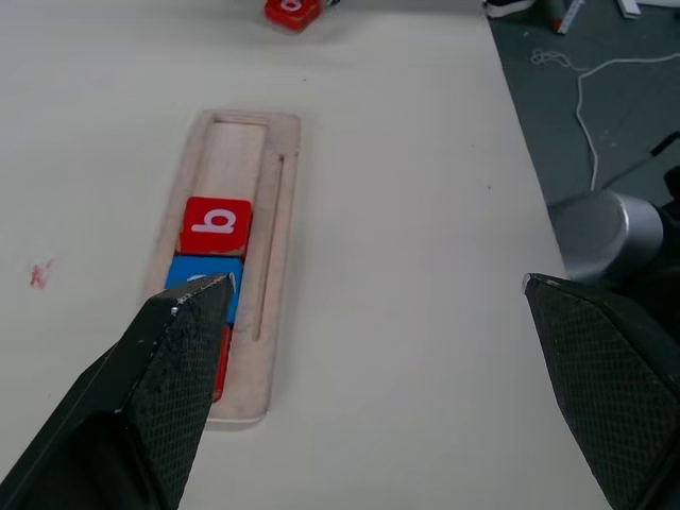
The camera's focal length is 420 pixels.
- Let me check the distance from point x=639, y=213 to point x=140, y=359.
a. 11.2 inches
b. 17.6 inches
- b
- the depth at point x=606, y=296?
a. 5.3 inches
b. 3.1 inches
- b
- Compare point x=255, y=21 with point x=180, y=109: which one is closer to the camera?
a. point x=255, y=21
b. point x=180, y=109
- b
- Checking: how far is point x=269, y=116 from my camera right now?
a. 9.4 inches
b. 5.3 inches
- a
- From where the camera is, is point x=140, y=359 the more distant one compared to point x=639, y=213?
a. No
b. Yes
- a
